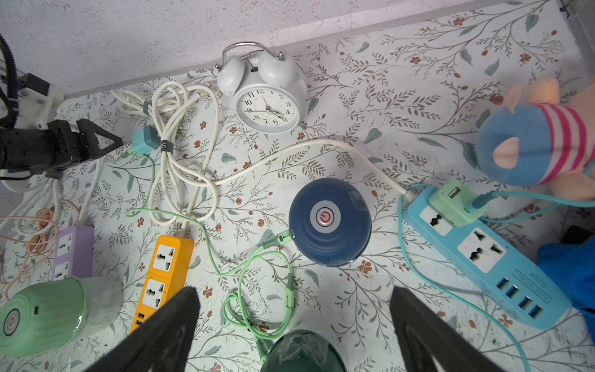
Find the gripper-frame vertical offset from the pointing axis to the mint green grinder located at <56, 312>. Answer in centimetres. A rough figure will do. The TCP, moving up or down in the tool frame to center on the mint green grinder located at <56, 312>, needs to go 19 cm down.
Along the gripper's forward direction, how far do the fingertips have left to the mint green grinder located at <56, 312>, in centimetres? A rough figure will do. 11 cm forward.
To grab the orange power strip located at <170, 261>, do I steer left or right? My answer: left.
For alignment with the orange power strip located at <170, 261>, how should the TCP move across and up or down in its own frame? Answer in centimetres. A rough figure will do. In gripper coordinates, pointing the fingers straight at the orange power strip located at <170, 261> calls for a shift of 20 cm left and 16 cm down.
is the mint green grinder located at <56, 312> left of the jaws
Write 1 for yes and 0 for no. 1
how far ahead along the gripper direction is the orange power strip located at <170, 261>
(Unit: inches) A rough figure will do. The orange power strip located at <170, 261> is 7 in ahead.
